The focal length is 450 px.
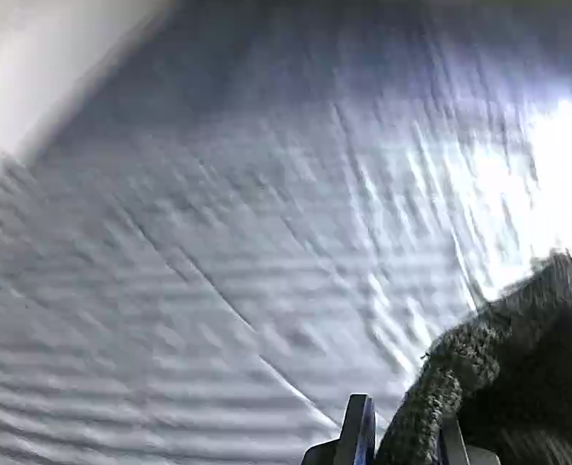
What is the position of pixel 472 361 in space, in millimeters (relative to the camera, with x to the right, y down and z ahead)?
(46, 32, 101)

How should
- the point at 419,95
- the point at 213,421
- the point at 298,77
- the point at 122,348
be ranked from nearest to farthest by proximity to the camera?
the point at 213,421 → the point at 122,348 → the point at 419,95 → the point at 298,77

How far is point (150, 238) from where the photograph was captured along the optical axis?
0.49m

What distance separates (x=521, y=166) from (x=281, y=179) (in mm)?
281

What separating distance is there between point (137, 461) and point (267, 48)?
738 mm

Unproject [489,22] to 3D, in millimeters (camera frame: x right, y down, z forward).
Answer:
(396, -462, 801)

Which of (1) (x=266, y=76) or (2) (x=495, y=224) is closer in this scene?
(2) (x=495, y=224)

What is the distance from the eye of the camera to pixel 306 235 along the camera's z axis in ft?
1.47

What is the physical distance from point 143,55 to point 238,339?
2.681ft

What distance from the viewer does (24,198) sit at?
1.979 feet

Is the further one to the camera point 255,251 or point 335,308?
point 255,251

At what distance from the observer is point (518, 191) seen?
0.43 metres

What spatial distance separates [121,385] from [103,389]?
2.1cm

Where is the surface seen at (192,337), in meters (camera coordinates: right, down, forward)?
(-0.088, 0.091, 0.392)

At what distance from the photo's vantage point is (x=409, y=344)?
0.34 m

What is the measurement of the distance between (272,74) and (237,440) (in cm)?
58.9

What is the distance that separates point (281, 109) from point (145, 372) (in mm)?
415

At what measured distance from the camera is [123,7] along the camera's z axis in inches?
31.98

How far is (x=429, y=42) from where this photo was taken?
29.45 inches

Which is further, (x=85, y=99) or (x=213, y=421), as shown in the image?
(x=85, y=99)

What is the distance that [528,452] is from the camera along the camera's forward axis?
0.320 ft

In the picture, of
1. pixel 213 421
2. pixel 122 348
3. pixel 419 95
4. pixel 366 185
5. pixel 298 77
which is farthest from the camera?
pixel 298 77

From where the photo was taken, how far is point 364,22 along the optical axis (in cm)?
85.1
